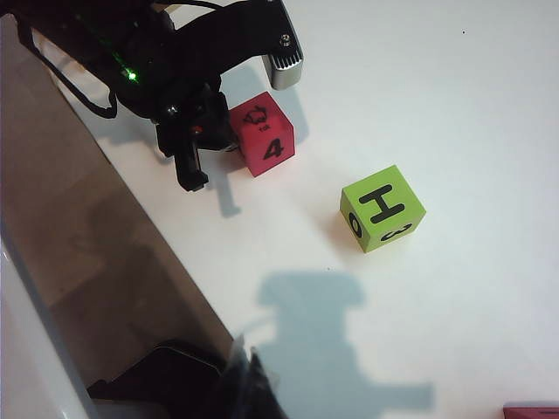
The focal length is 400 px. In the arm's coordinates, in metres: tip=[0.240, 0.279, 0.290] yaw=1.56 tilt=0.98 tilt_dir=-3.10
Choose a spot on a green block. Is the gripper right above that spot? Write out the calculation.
Green block: pixel (381, 209)
Spot straight below the gripper: (301, 382)
Gap right in the picture ≈ 0.070 m
Gap up in the picture ≈ 0.133 m
Picture right, in the arm's axes = (cos(yaw), sin(yaw)) = (cos(1.56), sin(1.56)) = (0.011, 1.000)
Picture up, in the arm's axes = (-sin(yaw), cos(yaw)) = (-1.000, 0.011)
Move = gap right · picture right + gap up · picture up = 0.070 · (0.011, 1.000) + 0.133 · (-1.000, 0.011) = (-0.132, 0.071) m
Target = tip + move = (0.240, 0.279) + (-0.132, 0.071) = (0.108, 0.350) m
Length of the move = √((-0.132)² + 0.071²) = 0.150 m
Lined up (within 0.02 m)? 0.150 ≥ 0.02, so no
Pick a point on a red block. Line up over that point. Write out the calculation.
Red block: pixel (263, 128)
Spot straight below the gripper: (301, 382)
Gap right in the picture ≈ -0.032 m
Gap up in the picture ≈ 0.214 m
Picture right, in the arm's axes = (cos(yaw), sin(yaw)) = (cos(1.56), sin(1.56)) = (0.011, 1.000)
Picture up, in the arm's axes = (-sin(yaw), cos(yaw)) = (-1.000, 0.011)
Move = gap right · picture right + gap up · picture up = -0.032 · (0.011, 1.000) + 0.214 · (-1.000, 0.011) = (-0.214, -0.030) m
Target = tip + move = (0.240, 0.279) + (-0.214, -0.030) = (0.026, 0.249) m
Length of the move = √((-0.214)² + (-0.030)²) = 0.216 m
Already lined up (within 0.02 m)? 0.216 ≥ 0.02, so no
